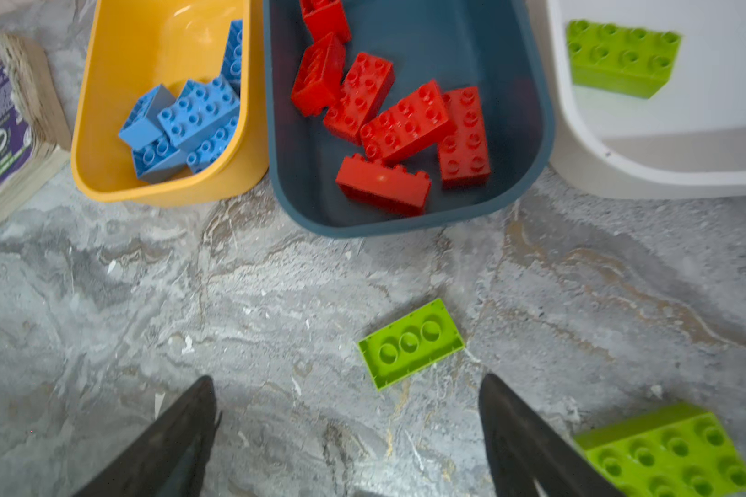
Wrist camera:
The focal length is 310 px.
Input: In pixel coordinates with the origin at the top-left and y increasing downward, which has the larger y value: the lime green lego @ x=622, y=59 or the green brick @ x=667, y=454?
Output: The green brick
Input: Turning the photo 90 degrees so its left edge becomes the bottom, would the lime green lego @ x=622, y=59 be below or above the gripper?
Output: Above
